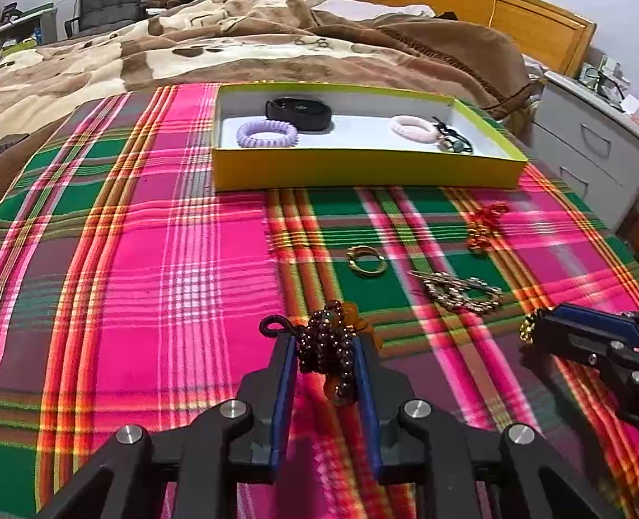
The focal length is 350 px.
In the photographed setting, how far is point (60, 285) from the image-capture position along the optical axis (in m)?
0.160

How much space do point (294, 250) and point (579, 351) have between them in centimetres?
16.6

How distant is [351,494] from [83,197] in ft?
0.858

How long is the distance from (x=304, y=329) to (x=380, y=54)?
1021mm

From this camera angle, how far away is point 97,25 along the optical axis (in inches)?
59.37

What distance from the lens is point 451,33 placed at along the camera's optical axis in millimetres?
825

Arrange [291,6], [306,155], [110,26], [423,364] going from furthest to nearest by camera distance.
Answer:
[110,26], [291,6], [306,155], [423,364]

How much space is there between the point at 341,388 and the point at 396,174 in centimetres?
18.7

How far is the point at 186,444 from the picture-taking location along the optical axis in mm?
64

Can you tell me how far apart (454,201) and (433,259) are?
0.079 meters

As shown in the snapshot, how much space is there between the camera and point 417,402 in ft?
0.259

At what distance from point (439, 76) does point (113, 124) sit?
807mm

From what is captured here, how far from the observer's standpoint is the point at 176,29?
0.950 m

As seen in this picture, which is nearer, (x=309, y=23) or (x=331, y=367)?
(x=331, y=367)

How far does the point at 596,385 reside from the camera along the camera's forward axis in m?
0.151

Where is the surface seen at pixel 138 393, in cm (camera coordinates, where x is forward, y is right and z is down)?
(12.9, -8.1, 6.0)

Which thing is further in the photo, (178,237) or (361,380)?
(178,237)

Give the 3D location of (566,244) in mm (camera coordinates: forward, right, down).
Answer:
(247, 218, -13)

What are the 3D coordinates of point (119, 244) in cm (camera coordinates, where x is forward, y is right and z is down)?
(18.9, -12.5, -0.9)

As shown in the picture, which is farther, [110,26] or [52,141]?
[110,26]

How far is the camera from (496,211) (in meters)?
0.245

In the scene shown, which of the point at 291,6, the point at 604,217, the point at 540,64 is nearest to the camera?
the point at 604,217

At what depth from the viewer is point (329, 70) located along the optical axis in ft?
2.249
